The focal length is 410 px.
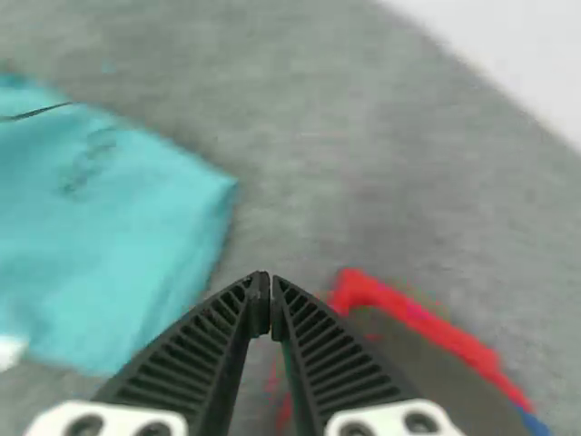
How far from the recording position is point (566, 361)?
1.226ft

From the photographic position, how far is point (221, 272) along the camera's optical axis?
0.278m

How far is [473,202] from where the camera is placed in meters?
0.347

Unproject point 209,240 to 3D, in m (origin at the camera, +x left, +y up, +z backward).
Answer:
(0.059, -0.014, -0.265)

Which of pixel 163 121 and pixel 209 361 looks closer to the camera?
pixel 209 361

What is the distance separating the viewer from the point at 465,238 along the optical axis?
0.343 meters

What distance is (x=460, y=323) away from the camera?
33.8cm

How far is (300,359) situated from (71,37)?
0.849 feet

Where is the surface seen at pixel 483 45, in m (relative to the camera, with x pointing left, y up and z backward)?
(-0.152, 0.143, -0.340)

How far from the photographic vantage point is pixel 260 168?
0.950 ft

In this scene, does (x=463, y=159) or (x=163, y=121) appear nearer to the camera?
(x=163, y=121)

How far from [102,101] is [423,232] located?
0.820 feet

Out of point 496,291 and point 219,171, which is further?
point 496,291

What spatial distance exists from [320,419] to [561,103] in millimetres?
387

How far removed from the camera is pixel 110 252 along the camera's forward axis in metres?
0.245

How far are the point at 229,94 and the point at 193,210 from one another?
8.8 centimetres

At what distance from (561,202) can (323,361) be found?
37.4 centimetres

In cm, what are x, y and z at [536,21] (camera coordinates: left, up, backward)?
(-17.5, 14.6, -30.3)

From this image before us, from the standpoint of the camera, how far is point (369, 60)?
12.70 inches

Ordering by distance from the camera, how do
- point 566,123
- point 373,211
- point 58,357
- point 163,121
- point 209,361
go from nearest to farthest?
point 209,361
point 58,357
point 163,121
point 373,211
point 566,123

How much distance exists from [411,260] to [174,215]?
184 mm

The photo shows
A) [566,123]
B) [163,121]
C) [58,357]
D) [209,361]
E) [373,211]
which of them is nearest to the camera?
[209,361]

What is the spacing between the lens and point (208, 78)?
11.07 inches
